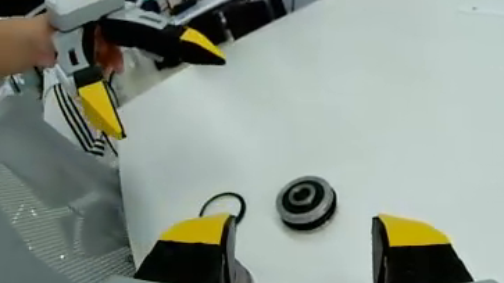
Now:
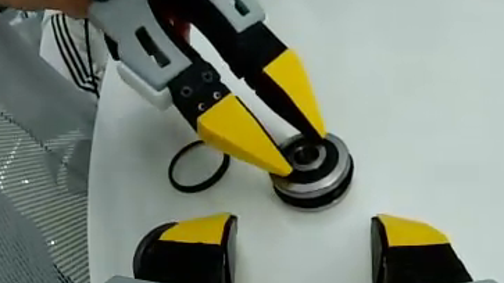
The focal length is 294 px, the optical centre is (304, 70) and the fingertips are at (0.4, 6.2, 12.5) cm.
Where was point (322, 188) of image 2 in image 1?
[316, 214]
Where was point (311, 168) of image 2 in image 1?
[306, 203]
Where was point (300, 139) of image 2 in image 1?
[296, 183]
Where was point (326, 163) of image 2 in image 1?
[317, 197]
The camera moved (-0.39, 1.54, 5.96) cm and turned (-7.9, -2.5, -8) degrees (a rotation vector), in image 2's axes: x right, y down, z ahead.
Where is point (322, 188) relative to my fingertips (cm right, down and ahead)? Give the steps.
Match in image 1: (316, 214)
Lens distortion: too large to triangulate
Estimated depth ≈ 12.6 cm
Right of the camera ≈ 0.8 cm
Down from the camera ≈ 5.3 cm
From the fingertips = (right, down, depth) - fingertips = (0.8, 5.3, 12.6) - (0.4, 6.2, 12.5) = (0.4, -0.9, 0.1) cm
Between the fingers? yes
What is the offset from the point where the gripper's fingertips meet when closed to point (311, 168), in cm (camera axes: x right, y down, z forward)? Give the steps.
Match in image 1: (306, 203)
Lens distortion: too large to triangulate
Estimated depth ≈ 13.3 cm
Right of the camera ≈ 0.3 cm
Down from the camera ≈ 4.6 cm
From the fingertips = (right, down, depth) - fingertips = (0.3, 4.6, 13.3) - (0.4, 6.2, 12.5) = (-0.1, -1.6, 0.8) cm
Between the fingers? maybe
